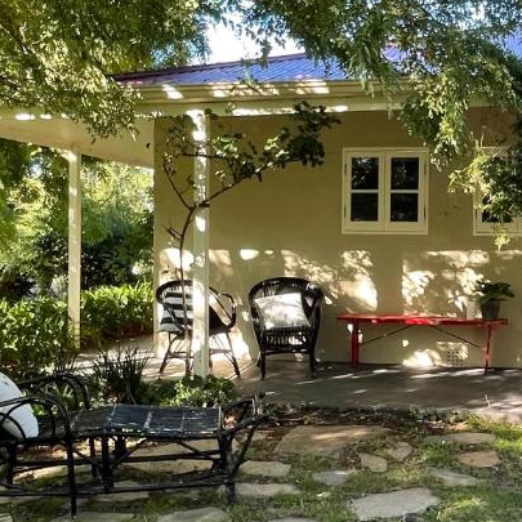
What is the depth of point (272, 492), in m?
4.094
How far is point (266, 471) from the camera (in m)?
4.461
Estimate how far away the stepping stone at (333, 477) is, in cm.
433.6
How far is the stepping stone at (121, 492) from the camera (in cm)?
404.3
